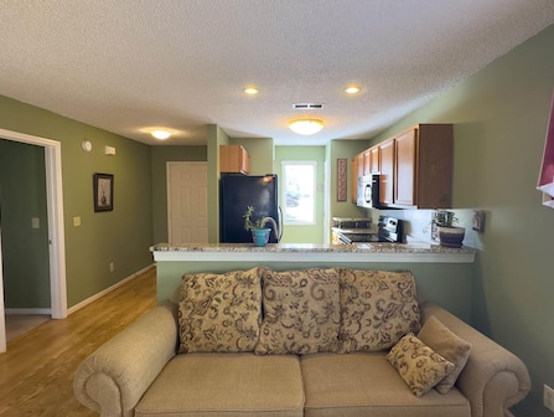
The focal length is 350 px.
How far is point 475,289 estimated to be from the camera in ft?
8.40

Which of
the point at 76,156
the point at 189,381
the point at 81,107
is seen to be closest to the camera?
the point at 189,381

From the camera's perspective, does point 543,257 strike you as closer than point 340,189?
Yes

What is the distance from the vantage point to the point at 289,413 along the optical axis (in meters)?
1.66

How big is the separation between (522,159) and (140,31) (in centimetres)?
231

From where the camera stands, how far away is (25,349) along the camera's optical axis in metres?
3.31

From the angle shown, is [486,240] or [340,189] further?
[340,189]

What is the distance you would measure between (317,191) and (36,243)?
4498 mm

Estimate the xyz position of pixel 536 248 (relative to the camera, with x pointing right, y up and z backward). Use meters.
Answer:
(1.47, -0.23, -1.93)

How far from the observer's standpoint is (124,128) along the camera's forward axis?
4800 millimetres

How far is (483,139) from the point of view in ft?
7.92

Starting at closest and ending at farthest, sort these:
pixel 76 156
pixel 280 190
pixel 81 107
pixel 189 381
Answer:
pixel 189 381, pixel 81 107, pixel 76 156, pixel 280 190

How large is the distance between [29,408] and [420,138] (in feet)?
11.4

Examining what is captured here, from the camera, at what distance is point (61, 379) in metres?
2.78

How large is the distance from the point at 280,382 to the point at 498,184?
1.85 meters

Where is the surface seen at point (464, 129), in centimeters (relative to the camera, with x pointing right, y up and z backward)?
(148, 62, -269)

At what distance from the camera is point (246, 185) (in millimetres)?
4457

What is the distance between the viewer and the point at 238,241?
14.6ft

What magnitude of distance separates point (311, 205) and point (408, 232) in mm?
2933

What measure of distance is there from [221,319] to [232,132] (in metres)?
3.25

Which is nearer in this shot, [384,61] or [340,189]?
[384,61]

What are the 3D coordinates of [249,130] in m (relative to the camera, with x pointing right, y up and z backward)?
(-0.36, 1.06, -4.81)

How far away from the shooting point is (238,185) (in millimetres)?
4461
